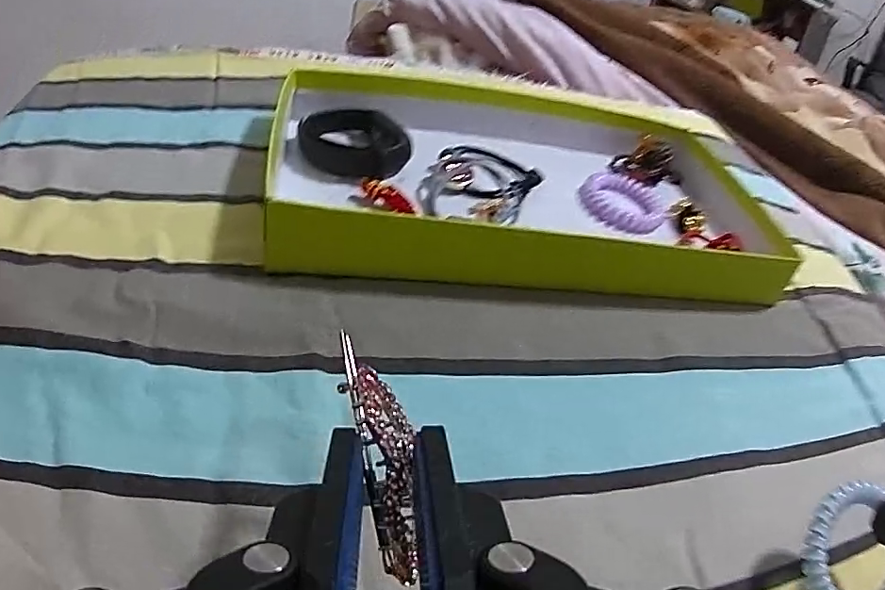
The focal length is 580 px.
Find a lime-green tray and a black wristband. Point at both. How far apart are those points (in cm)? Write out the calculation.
Lime-green tray: pixel (327, 239), depth ≈ 22.5 cm
Black wristband: pixel (380, 150), depth ≈ 28.2 cm
Offset in the image plane ≈ 5.4 cm
Depth offset = 28.2 - 22.5 = 5.7 cm
Total distance = √(offset in the image plane² + depth offset²) = √(5.4² + 5.7²) = 7.9 cm
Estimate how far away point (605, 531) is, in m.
0.167
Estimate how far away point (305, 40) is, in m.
1.340
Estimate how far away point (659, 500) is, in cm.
17.7
